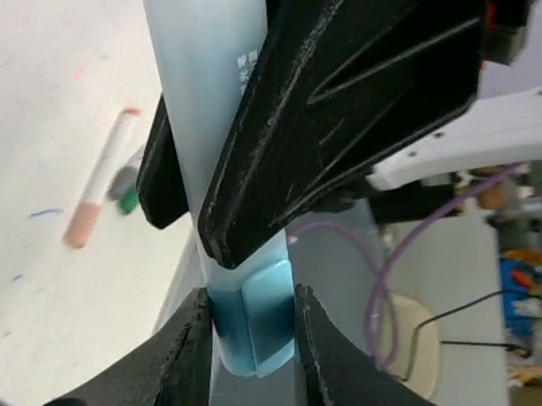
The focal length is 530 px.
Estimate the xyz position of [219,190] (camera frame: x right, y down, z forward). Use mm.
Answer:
(-10, -2, 99)

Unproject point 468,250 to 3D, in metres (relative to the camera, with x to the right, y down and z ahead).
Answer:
(1.109, 0.267, 2.892)

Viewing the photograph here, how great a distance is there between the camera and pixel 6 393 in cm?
29.7

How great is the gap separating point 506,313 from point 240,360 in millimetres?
2835

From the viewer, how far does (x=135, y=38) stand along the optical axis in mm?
443

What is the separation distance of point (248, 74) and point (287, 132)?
13 mm

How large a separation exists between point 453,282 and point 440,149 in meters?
2.55

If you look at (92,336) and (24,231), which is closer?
(24,231)

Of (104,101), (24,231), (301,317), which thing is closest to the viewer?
(301,317)

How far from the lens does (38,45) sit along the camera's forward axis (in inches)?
13.74

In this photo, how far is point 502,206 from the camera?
3.048ft

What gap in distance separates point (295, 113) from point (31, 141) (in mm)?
282

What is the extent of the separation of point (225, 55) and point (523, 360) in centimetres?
277.8

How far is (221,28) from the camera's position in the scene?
90mm

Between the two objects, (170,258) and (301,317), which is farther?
(170,258)

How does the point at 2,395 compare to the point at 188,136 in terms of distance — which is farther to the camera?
the point at 2,395

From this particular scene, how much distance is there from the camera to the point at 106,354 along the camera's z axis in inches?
14.55

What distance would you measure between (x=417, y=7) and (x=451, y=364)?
8.841ft

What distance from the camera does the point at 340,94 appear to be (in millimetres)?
108

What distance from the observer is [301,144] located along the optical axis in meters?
0.11

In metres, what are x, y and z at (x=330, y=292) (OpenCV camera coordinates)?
(0.087, 0.131, 0.766)

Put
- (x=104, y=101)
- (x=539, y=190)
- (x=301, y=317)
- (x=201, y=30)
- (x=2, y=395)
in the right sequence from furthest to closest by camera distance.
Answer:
(x=539, y=190) > (x=104, y=101) > (x=2, y=395) > (x=301, y=317) > (x=201, y=30)

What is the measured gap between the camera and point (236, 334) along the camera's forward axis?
0.13m
